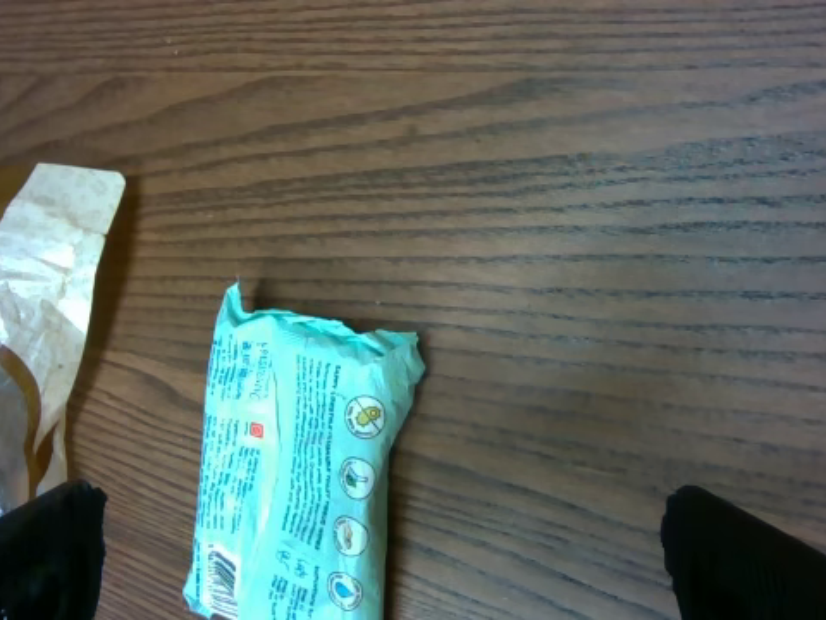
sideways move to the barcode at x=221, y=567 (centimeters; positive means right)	-6
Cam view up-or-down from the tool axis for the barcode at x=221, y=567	down
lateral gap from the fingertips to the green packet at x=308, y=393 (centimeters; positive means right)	-3
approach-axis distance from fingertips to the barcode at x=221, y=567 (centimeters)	7
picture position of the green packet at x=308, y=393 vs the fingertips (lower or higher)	higher
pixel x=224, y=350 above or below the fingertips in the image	above
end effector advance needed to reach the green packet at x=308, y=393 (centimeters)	8
